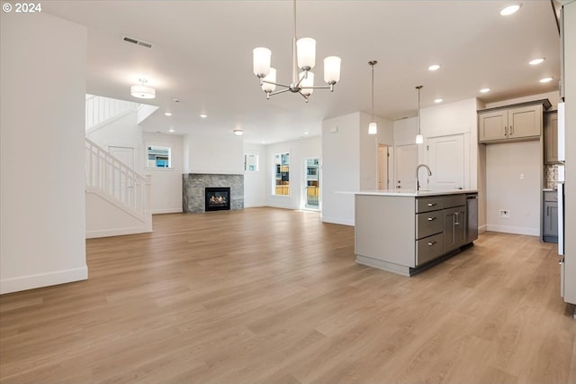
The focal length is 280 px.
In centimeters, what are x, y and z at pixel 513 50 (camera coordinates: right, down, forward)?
(293, -184, 358)

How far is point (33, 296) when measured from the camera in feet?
8.50

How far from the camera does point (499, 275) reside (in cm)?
319

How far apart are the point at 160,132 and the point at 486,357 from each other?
10110 millimetres

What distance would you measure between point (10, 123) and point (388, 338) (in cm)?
380

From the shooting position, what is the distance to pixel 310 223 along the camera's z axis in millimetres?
7371

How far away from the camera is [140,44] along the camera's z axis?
3.46m

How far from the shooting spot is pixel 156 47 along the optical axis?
3.53 meters

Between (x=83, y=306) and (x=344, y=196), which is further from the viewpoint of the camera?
(x=344, y=196)

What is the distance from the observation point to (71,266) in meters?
2.96

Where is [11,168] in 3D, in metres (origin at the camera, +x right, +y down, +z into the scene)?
(-2.64, -0.23, 2.63)

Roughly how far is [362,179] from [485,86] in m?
2.89

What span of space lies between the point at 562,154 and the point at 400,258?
1.72m

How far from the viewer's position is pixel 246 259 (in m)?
3.88

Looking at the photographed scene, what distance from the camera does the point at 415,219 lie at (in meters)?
3.13

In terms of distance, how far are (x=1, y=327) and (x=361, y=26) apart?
13.7 ft

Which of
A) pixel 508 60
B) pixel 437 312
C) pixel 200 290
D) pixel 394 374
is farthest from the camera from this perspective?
pixel 508 60

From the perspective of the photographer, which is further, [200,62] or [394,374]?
[200,62]

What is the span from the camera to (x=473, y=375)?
1526 mm

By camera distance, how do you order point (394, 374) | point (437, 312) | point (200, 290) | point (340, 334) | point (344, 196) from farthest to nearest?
point (344, 196) > point (200, 290) > point (437, 312) > point (340, 334) > point (394, 374)

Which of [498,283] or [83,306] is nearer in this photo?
[83,306]

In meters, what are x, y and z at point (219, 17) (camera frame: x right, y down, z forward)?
(-0.72, -1.81, 2.87)

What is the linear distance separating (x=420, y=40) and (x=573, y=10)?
4.57ft
